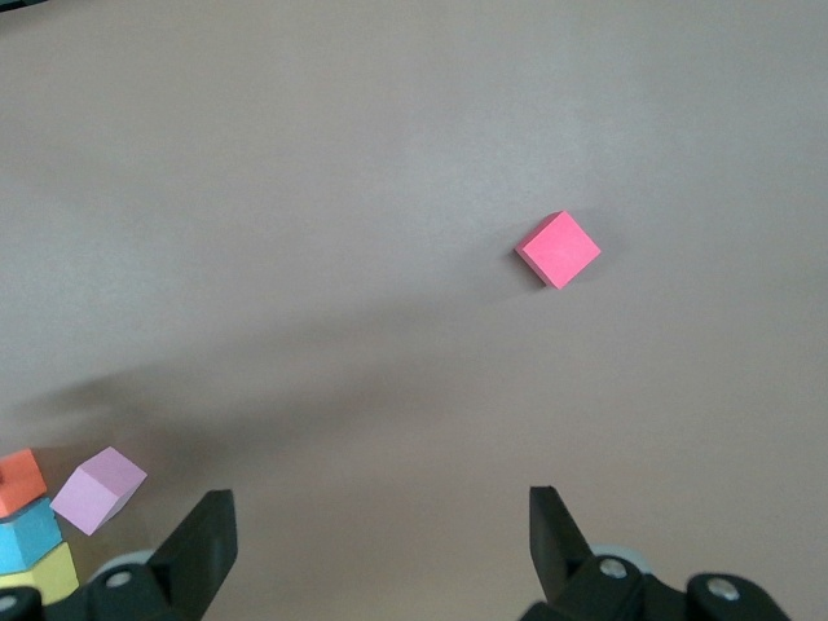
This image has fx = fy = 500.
[request] Viewed from the camera, which direction does the yellow block at pixel <53, 576> move if it trades places with the pink block at pixel <556, 249>: right or left?
[reply] Right.
[request] If the orange block at pixel <21, 479> were stacked directly on top of the pink block at pixel <556, 249>, which way would the orange block at pixel <21, 479> have to shift sideways in the image: left or right?
[reply] Right.
[request] In photo terms, if a rope tied to the light blue block at pixel <30, 533> is pulled rightwards, does the light blue block at pixel <30, 533> move away from the centre or toward the centre?
[reply] Toward the centre.
[request] After exchanging the two side halves of this picture, would the right half contain the orange block at pixel <21, 479>?
[reply] Yes.
